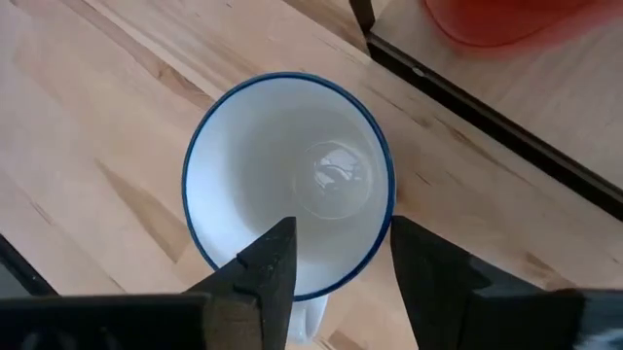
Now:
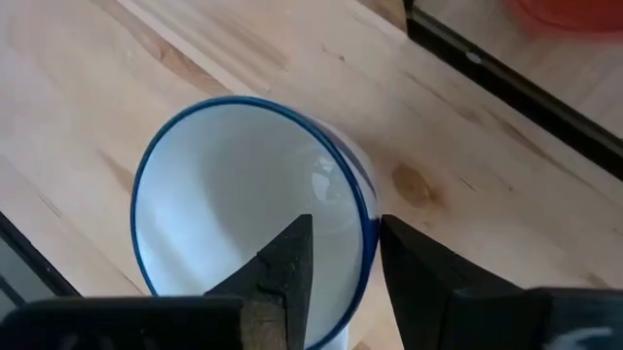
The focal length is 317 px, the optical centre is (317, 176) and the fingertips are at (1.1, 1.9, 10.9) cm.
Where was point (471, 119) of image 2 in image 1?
[425, 125]
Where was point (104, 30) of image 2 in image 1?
[107, 52]
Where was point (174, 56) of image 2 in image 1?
[171, 75]
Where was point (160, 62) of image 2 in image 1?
[157, 80]
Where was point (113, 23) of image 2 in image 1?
[116, 47]
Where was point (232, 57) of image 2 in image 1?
[223, 76]
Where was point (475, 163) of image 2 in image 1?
[430, 162]
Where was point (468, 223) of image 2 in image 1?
[428, 214]
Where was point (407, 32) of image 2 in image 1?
[369, 54]
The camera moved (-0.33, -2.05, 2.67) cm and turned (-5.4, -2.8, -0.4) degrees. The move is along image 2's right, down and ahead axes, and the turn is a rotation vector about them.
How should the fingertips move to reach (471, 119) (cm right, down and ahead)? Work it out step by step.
Same point in image 1: (425, 125)
Lens distortion: small
With the camera's turn undone = (425, 125) rotated by (5.4, 2.8, 0.4) degrees = (445, 93)
Shift in x = 445 - 471 = -26 px
Pixels from centre = 445 - 317 = 128 px
Depth = (focal length * move right - pixels from centre * move ahead) / shift = (317 * (-0.33) - 128 * 2.67) / (-26) = (-104.61 - 341.76) / (-26) = -446.37 / (-26) = 17.2 cm
Right of the camera = (x - centre x) * depth / focal length = (471 - 317) * 17.2 / 317 = 8.4 cm
Down from the camera = (y - centre y) * depth / focal length = (119 - 176) * 17.2 / 317 = -3.1 cm
From the fingertips = (right, down, depth) - fingertips = (8.4, -3.1, 17.2) - (1.1, 1.9, 10.9) = (7.3, -5.0, 6.3) cm
Would closing now pinch that exact spot? no
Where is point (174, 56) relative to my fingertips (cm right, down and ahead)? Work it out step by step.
Same point in image 1: (171, 75)
Lens distortion: small, but the parallax is too slight for a reliable depth
Depth by eye ~ 21.8 cm
Right of the camera = (x - centre x) * depth / focal length = (174 - 317) * 21.8 / 317 = -9.8 cm
Down from the camera = (y - centre y) * depth / focal length = (56 - 176) * 21.8 / 317 = -8.3 cm
From the fingertips = (right, down, depth) - fingertips = (-9.8, -8.3, 21.8) - (1.1, 1.9, 10.9) = (-10.9, -10.2, 10.9) cm
Would closing now pinch that exact spot? no
